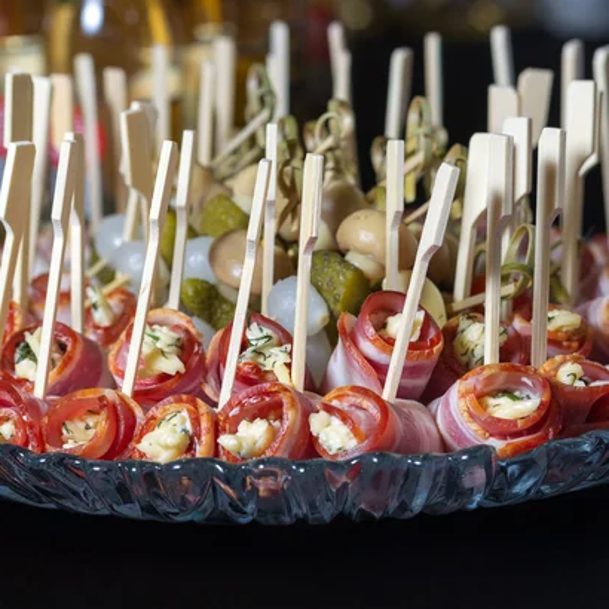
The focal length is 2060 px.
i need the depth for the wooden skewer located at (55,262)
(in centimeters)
It's roughly 53.8 cm from the lens.
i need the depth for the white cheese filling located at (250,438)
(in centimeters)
It's roughly 50.7 cm from the lens.
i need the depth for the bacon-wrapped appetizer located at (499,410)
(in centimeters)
It's roughly 51.5 cm from the lens.
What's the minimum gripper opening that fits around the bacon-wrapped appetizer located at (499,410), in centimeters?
Roughly 3.1 cm.
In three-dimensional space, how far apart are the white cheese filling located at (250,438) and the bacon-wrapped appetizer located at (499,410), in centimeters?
approx 6.3 cm
